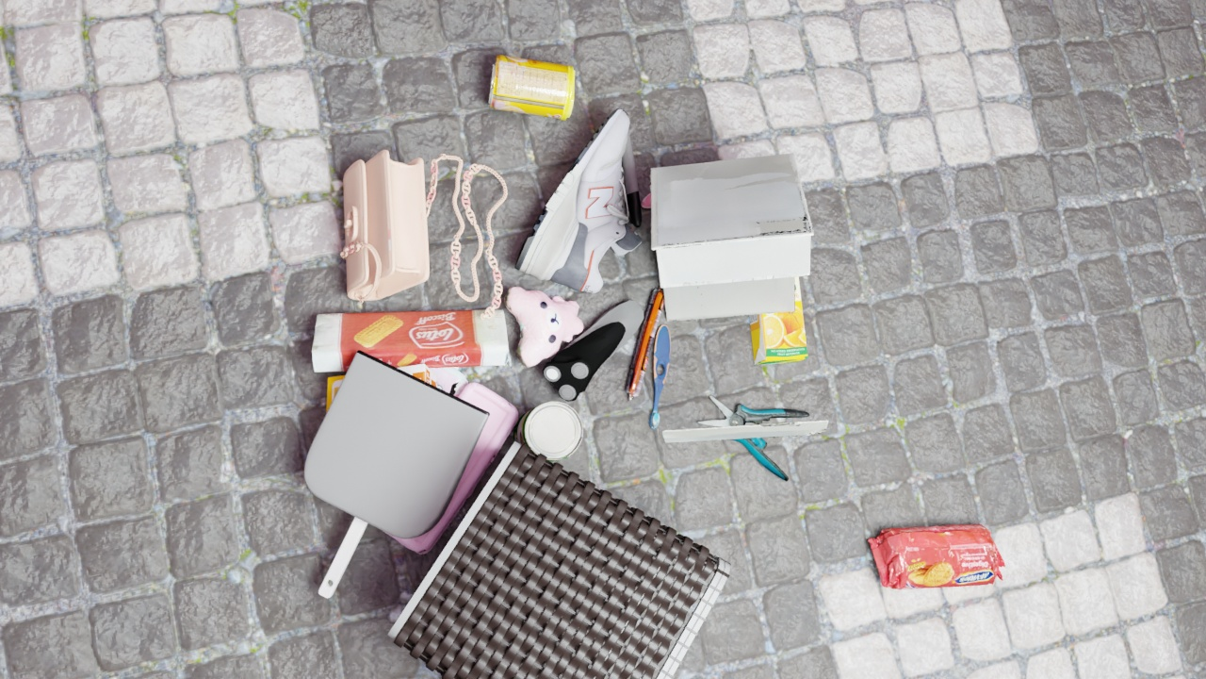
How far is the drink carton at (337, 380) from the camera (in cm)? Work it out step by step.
Edge pixels: (325, 395), (429, 368)
Real size across the line of sight: about 12.2 cm
Apparent size = sqrt((429 - 325)^2 + (395 - 368)^2) = 107 px
Focal length: about 860 px
Distance from the camera = focal length * real size / apparent size = 860 * 12.2 / 107 = 98.1 cm
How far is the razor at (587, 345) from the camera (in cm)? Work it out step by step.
Edge pixels: (638, 303), (553, 388)
Real size across the line of sight: about 15.0 cm
Apparent size = sqrt((638 - 553)^2 + (388 - 303)^2) = 120 px
Distance from the camera = focal length * real size / apparent size = 860 * 15.0 / 120 = 107.5 cm
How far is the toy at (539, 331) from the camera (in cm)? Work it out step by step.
Edge pixels: (532, 290), (532, 367)
Real size across the line of sight: about 9.4 cm
Apparent size = 367 - 290 = 77 px
Distance from the camera = focal length * real size / apparent size = 860 * 9.4 / 77 = 105.0 cm
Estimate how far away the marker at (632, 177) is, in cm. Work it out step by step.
Edge pixels: (628, 139), (640, 226)
Real size across the line of sight: about 11.5 cm
Apparent size = sqrt((640 - 628)^2 + (226 - 139)^2) = 88 px
Distance from the camera = focal length * real size / apparent size = 860 * 11.5 / 88 = 112.4 cm
